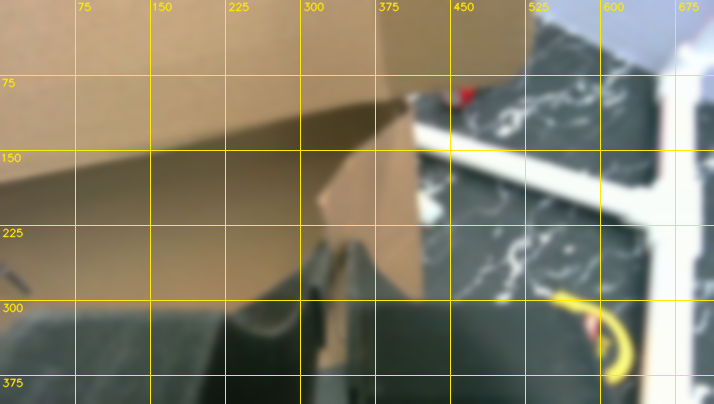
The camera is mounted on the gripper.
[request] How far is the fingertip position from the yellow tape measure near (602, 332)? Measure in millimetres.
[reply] Approximately 219 mm.
